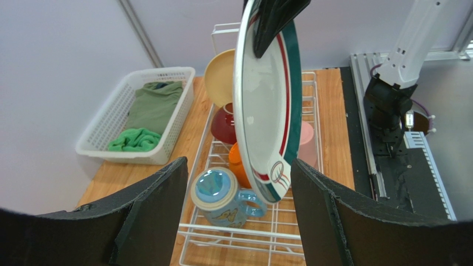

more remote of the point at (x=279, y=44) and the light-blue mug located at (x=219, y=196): light-blue mug located at (x=219, y=196)
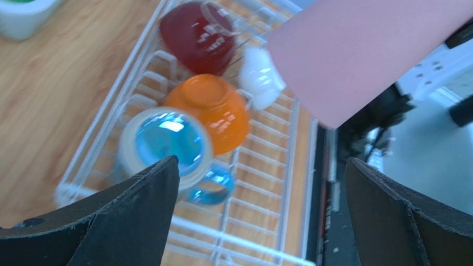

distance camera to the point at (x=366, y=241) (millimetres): 113
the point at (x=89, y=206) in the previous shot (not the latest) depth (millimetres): 76
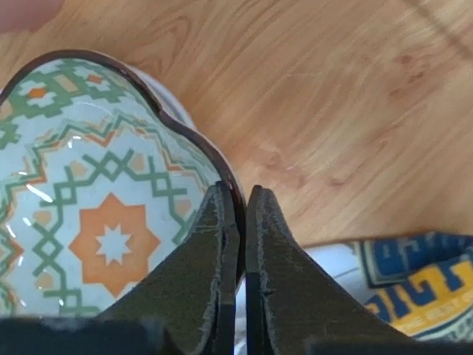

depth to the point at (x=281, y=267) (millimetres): 95
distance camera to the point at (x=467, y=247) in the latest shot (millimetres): 327
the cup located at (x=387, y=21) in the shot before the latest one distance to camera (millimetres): 181
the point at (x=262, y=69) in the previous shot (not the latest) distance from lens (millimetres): 461
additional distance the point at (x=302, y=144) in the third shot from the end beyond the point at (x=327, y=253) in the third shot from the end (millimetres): 328
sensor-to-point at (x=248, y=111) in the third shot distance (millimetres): 361
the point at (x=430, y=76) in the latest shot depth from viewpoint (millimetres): 334
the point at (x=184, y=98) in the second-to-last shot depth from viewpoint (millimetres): 377
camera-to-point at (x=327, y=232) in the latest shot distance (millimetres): 365
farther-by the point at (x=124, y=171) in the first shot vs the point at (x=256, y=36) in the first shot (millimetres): 481
